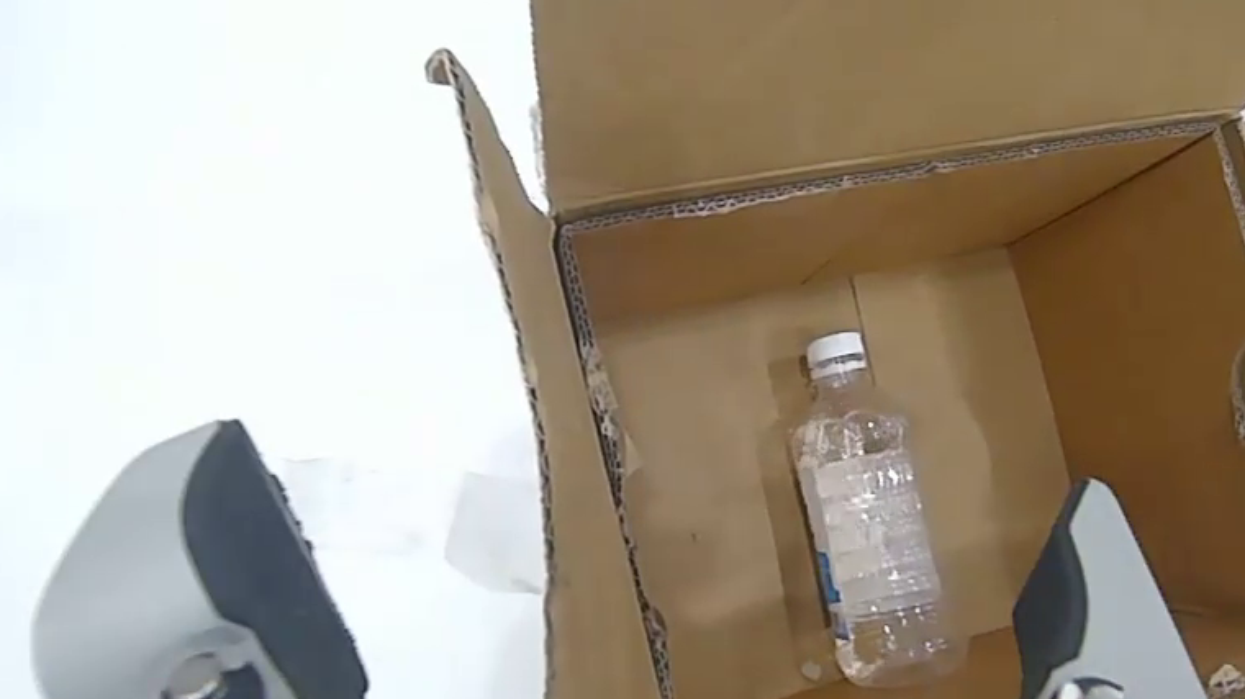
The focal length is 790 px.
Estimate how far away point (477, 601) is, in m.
0.406
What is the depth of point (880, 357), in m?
0.460
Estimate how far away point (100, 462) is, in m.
0.374
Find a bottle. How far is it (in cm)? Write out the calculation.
Pixel: (870, 544)
Opposite edges: (818, 337), (907, 681)
Span in pixels = sqrt((907 - 818)^2 + (681 - 337)^2) = 355 px
Physical span ≈ 18.2 cm
Distance = focal length * physical span / span in pixels = 790 * 18.2 / 355 = 40.5 cm
